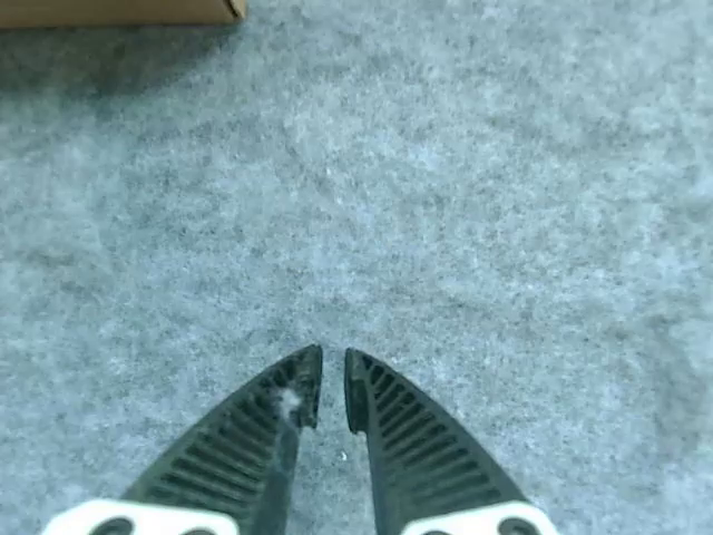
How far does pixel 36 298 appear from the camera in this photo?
0.484 ft

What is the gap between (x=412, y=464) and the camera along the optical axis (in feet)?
0.287

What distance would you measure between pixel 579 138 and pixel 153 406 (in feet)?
0.467

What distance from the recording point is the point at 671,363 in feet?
0.437

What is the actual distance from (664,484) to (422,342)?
0.071m

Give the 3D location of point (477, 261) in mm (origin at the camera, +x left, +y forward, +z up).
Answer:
(-31, 141, 2)

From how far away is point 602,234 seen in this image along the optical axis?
139 millimetres

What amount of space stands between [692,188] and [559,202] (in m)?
0.036

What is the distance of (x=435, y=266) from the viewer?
14.2 centimetres

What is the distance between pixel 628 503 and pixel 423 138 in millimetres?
112

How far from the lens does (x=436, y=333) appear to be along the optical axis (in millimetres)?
139

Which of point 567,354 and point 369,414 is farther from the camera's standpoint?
point 567,354

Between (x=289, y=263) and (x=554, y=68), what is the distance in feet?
0.317

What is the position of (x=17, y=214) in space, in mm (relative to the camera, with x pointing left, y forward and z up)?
(107, 153, 16)

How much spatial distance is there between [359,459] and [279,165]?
3.42 inches

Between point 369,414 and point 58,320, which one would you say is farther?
point 58,320

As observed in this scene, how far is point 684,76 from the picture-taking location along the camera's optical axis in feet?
0.474

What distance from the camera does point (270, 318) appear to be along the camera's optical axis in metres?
0.143

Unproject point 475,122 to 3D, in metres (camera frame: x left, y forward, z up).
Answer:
(-0.031, 0.147, 0.043)

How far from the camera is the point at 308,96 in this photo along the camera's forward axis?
15.3 centimetres
